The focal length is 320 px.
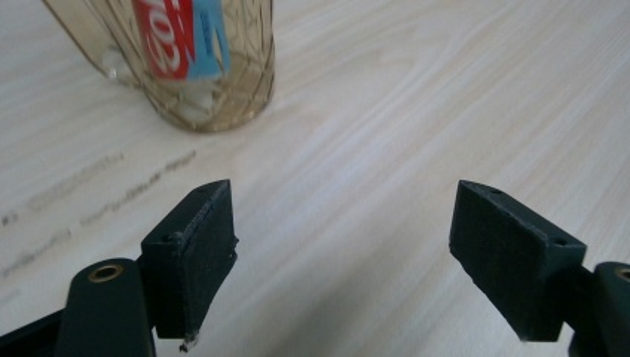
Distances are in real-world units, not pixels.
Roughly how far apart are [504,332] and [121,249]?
16.9cm

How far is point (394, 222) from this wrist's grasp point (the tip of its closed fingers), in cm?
5.3

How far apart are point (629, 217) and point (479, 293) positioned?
0.095 metres

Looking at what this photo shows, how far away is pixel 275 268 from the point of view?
0.466 feet

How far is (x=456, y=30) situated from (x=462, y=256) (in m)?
0.198

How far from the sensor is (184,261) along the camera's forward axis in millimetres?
67

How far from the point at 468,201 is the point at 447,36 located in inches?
7.13

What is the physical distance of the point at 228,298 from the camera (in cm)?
13.5

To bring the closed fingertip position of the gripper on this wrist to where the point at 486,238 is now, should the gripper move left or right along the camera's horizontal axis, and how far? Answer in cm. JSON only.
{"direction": "right", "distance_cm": 3.5}

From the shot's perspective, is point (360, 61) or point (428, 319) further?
point (360, 61)

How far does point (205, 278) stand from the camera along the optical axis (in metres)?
0.078

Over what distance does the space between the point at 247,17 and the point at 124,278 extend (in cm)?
12.4

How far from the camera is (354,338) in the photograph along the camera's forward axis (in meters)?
0.130

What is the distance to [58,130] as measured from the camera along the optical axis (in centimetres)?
17.3

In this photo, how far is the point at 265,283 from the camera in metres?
0.139

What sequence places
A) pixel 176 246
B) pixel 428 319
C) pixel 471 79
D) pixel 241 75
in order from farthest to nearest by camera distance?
pixel 471 79
pixel 241 75
pixel 428 319
pixel 176 246

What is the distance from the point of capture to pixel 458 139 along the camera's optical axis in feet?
0.598

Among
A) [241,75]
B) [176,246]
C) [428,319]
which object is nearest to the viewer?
[176,246]

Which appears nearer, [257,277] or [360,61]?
[257,277]

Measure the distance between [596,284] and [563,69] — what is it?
0.213 m

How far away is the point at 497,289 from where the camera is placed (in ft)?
0.265

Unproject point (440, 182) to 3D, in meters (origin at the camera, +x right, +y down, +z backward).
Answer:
(0.065, 0.002, -0.168)

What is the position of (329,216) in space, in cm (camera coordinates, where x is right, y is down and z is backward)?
(0.7, 1.8, -15.5)

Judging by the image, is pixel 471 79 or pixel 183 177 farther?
pixel 471 79

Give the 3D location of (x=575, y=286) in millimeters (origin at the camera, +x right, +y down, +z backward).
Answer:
(54, 22, -66)

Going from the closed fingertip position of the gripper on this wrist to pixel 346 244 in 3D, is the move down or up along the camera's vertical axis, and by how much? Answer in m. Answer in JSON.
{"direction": "down", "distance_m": 0.023}

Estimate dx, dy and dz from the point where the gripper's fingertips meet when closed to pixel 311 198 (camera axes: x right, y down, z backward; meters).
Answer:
(-0.012, 0.002, -0.046)
